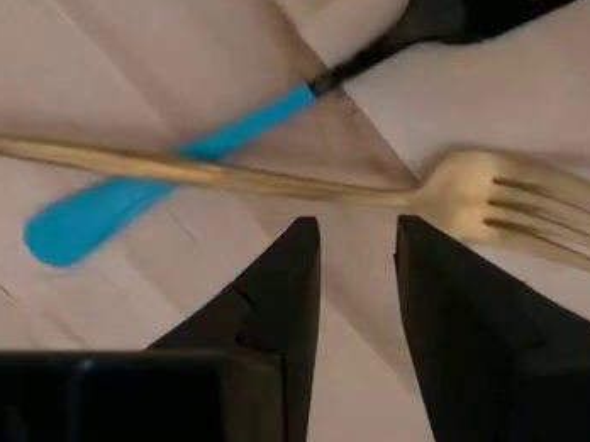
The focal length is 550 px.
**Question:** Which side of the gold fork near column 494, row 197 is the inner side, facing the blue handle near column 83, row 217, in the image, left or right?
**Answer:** Left

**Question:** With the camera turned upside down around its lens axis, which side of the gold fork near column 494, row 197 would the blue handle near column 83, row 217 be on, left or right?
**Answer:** Right

